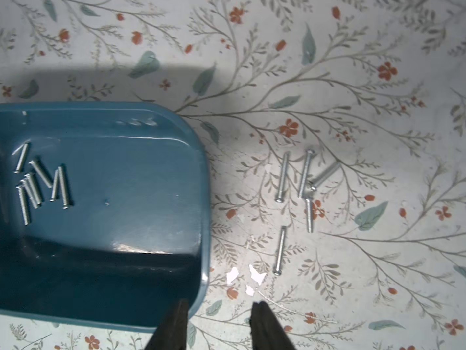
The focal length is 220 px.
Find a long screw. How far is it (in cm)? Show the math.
Pixel: (282, 236)
Opposite edges: (276, 275), (282, 226)
Size in pixels = √((282 - 276)² + (275 - 226)²) = 49 px
Real size ≈ 4.6 cm
Distance from the camera = focal length · real size / size in pixels = 220 · 4.6 / 49 = 20.7 cm
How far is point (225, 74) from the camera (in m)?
0.209
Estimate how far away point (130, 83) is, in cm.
22.1
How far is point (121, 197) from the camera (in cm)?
23.5
